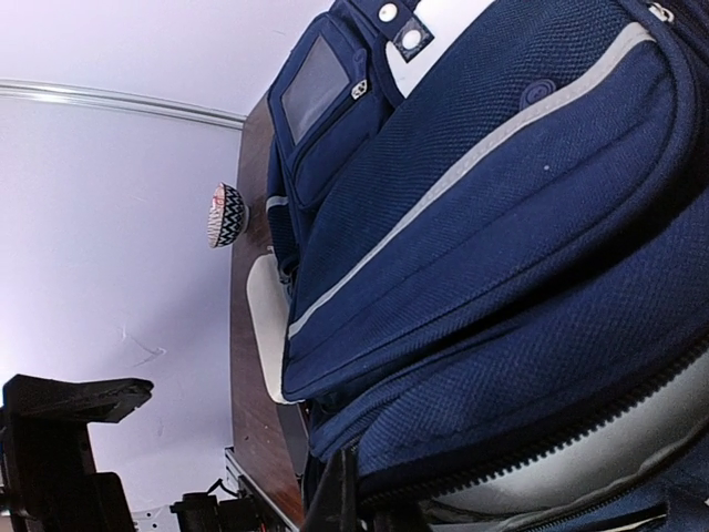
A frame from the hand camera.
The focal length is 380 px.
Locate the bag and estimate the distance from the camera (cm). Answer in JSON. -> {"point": [497, 256], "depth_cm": 9}
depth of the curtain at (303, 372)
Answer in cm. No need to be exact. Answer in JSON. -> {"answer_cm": null}
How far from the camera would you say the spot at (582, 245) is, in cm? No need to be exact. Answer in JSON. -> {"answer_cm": 7}
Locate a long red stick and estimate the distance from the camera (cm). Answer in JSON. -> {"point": null, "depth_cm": null}
